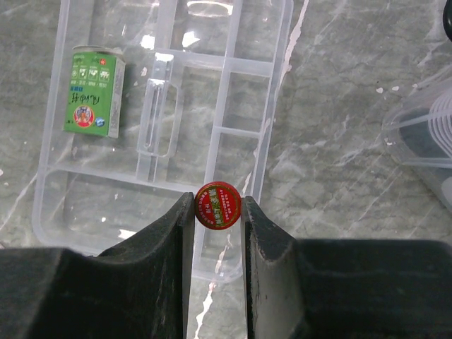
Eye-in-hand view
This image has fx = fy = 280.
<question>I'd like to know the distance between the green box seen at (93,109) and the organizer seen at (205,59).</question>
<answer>about 0.087 metres</answer>
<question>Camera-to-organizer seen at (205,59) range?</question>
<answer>about 0.207 metres</answer>
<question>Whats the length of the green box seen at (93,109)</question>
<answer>about 0.061 metres</answer>
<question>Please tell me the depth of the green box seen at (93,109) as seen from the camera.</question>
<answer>about 0.191 metres</answer>
